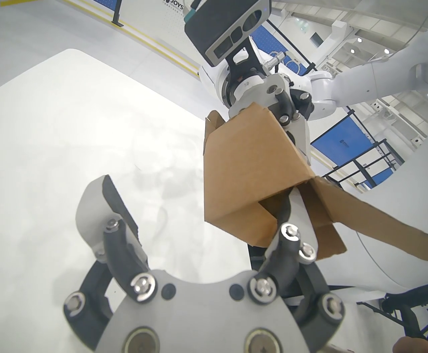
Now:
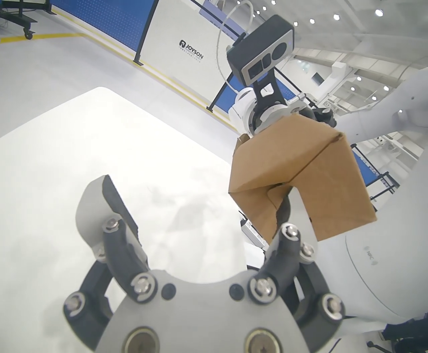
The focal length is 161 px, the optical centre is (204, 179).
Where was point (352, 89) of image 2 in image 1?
[352, 51]
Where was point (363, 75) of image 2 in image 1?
[364, 36]
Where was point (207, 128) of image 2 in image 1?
[199, 97]
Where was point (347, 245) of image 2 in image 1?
hidden
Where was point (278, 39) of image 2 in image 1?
moved
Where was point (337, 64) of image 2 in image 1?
[337, 23]
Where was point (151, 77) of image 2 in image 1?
[133, 40]
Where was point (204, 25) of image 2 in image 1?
out of view
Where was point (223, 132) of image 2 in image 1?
[217, 101]
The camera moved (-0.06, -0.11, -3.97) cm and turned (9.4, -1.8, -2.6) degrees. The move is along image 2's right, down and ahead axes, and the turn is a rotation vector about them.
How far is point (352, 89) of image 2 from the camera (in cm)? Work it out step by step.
In image 1: (352, 51)
Lens distortion: too large to triangulate
Depth by eye ~ 425.3 cm
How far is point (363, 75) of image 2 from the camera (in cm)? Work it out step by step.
In image 1: (364, 36)
Lens distortion: too large to triangulate
Depth by eye ~ 393.2 cm
